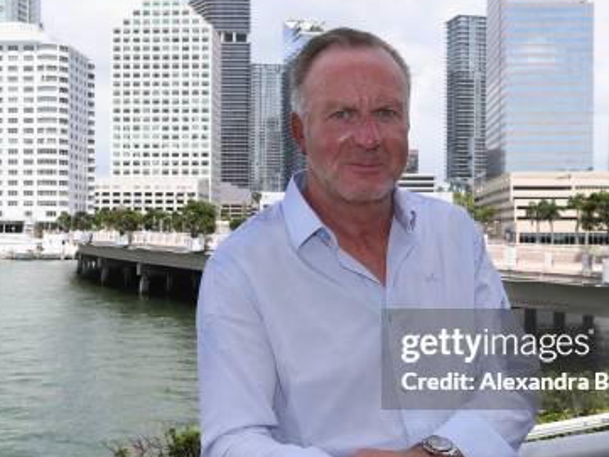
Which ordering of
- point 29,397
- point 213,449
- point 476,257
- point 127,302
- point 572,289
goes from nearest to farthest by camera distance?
point 213,449, point 476,257, point 29,397, point 572,289, point 127,302

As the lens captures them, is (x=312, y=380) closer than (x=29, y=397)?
Yes

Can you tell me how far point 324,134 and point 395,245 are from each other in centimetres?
33

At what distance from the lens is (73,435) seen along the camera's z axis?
802 inches

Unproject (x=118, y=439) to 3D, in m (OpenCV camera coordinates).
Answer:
(-3.93, 4.46, 19.60)

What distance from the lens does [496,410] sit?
2.27 meters

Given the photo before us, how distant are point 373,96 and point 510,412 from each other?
33.2 inches

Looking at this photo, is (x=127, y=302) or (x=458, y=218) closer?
(x=458, y=218)

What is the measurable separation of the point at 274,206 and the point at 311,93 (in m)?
0.30

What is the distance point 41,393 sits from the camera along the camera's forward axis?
26.4 m

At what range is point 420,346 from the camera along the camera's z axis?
2.28 metres

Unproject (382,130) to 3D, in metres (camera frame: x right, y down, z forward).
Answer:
(0.19, -0.24, 2.33)

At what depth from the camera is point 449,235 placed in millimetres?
2440

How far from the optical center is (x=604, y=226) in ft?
205

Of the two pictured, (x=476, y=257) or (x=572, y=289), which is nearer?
(x=476, y=257)

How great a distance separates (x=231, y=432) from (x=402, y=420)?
428mm

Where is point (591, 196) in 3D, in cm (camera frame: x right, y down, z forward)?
(1766, -197, 5779)

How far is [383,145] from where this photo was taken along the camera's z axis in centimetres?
233

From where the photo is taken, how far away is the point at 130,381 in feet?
93.5

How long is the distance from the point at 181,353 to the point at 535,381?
3359cm

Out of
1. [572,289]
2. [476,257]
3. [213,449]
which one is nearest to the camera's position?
[213,449]

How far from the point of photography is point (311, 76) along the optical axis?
7.76 ft

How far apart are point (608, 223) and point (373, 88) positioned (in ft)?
179
